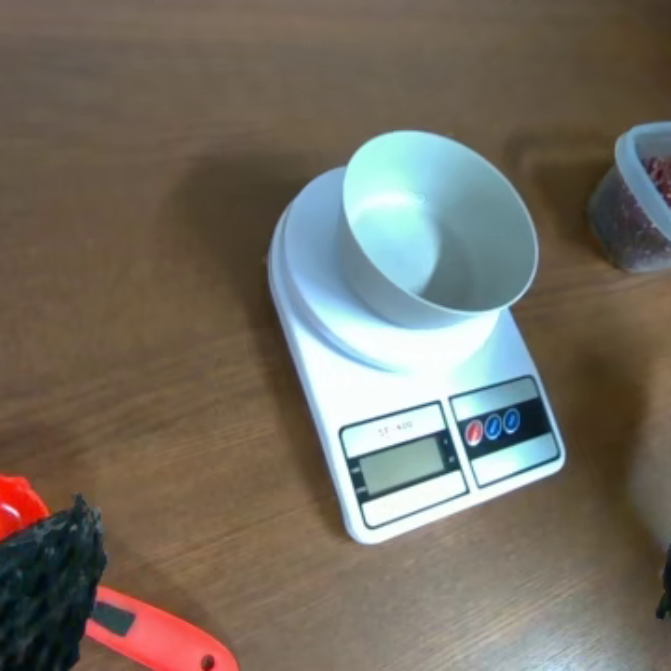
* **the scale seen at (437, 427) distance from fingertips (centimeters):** 25.7
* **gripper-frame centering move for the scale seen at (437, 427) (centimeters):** 2.5 to the right, 12.9 down
